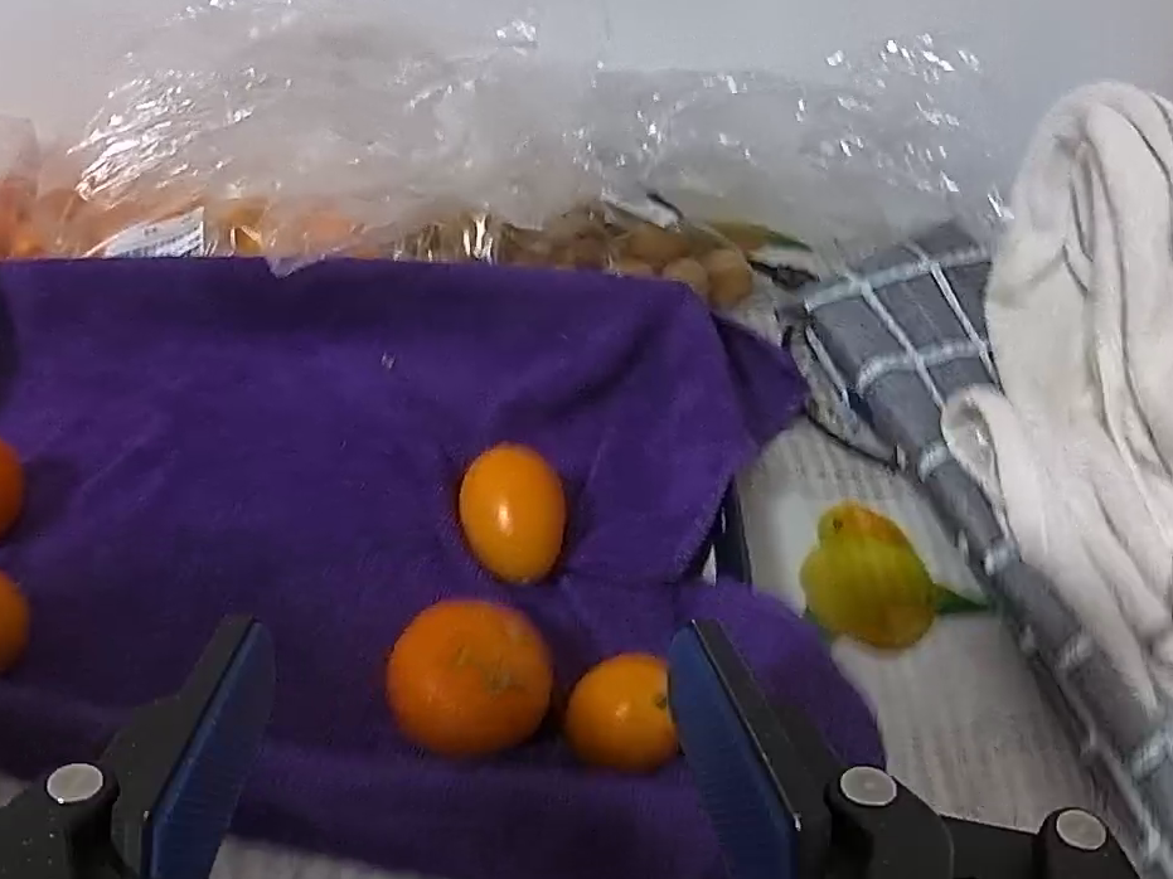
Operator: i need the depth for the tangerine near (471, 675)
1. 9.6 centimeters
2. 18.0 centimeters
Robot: 2. 18.0 centimeters
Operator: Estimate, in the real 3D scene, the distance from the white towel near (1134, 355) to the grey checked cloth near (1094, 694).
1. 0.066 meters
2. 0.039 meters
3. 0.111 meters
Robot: 3. 0.111 meters
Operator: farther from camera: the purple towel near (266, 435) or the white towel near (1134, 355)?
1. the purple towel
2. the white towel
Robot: 1. the purple towel
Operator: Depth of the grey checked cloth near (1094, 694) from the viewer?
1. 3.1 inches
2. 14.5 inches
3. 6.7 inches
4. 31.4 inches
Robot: 3. 6.7 inches
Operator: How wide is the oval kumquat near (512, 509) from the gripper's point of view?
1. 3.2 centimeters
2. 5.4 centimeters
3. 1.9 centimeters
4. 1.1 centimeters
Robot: 1. 3.2 centimeters
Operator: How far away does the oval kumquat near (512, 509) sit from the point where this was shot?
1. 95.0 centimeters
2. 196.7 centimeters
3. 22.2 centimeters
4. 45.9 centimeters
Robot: 3. 22.2 centimeters
